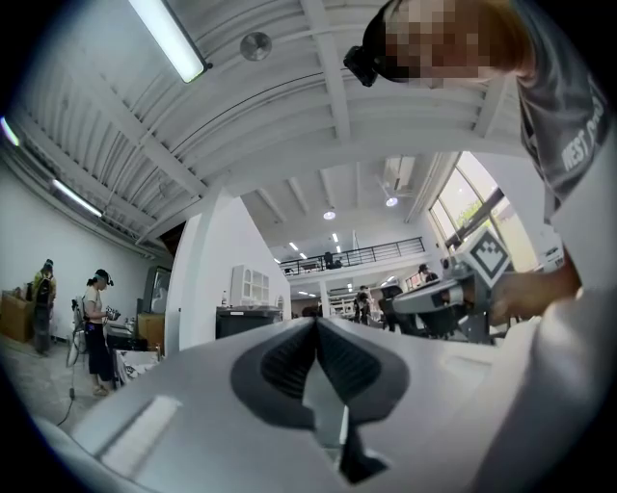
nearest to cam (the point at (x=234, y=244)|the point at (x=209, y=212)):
The point at (x=209, y=212).
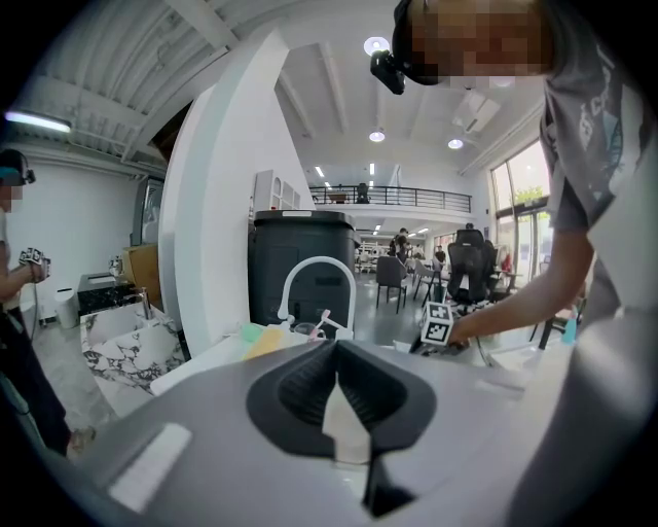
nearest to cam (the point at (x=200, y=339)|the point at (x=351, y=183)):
The point at (x=200, y=339).
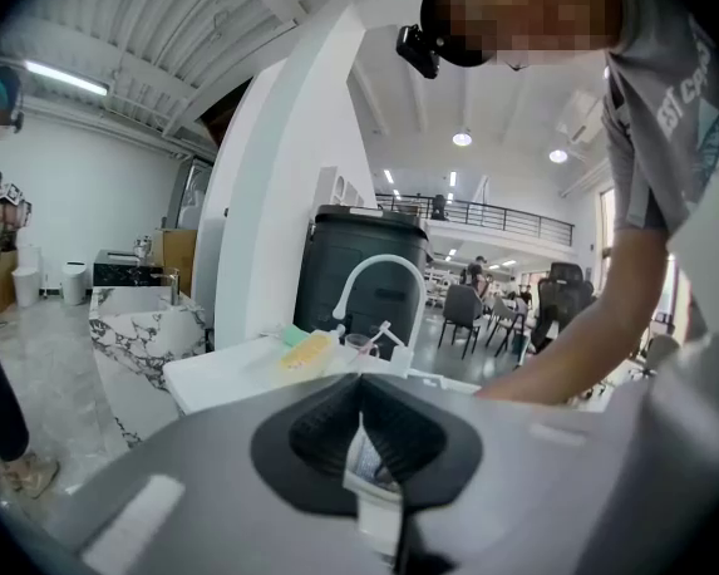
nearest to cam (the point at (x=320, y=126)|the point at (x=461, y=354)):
The point at (x=320, y=126).
